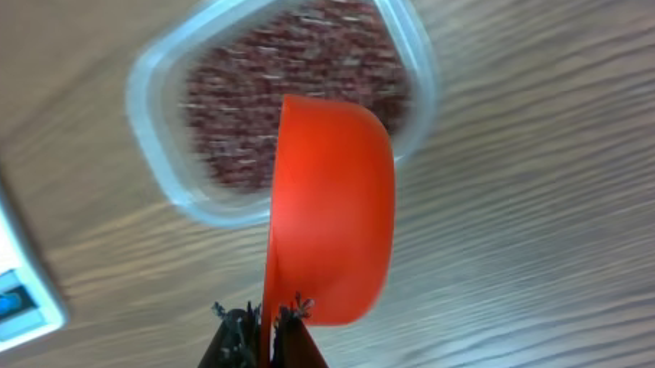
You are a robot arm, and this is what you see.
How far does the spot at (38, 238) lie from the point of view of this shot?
0.367 m.
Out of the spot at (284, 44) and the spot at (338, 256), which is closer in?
The spot at (338, 256).
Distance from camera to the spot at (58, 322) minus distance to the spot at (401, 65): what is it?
0.104 m.
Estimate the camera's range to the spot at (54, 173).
0.353 m.
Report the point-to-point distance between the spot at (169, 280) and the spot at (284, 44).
0.206 m.
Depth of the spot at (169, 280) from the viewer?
0.358 m.
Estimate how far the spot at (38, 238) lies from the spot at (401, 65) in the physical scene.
0.321 m.
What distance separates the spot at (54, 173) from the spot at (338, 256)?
0.341 m.
